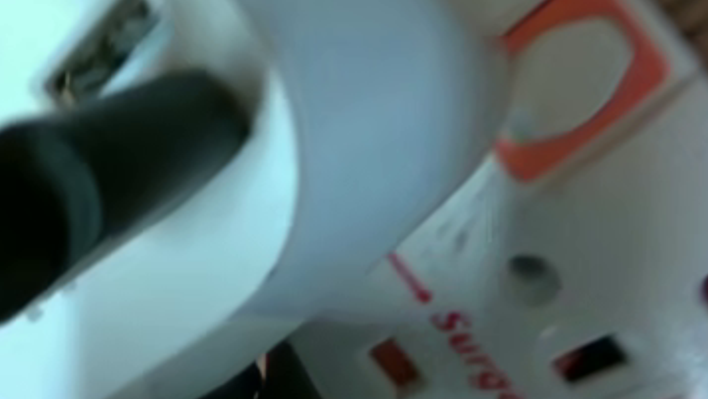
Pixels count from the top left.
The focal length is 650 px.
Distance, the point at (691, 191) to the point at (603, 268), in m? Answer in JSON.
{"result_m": 0.014}
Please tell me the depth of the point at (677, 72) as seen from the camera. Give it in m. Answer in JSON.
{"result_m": 0.079}
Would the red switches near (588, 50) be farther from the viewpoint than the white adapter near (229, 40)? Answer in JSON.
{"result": true}
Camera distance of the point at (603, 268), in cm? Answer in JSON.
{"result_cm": 8.6}
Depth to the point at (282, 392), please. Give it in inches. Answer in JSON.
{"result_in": 3.0}
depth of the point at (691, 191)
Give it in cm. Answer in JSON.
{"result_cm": 8.2}
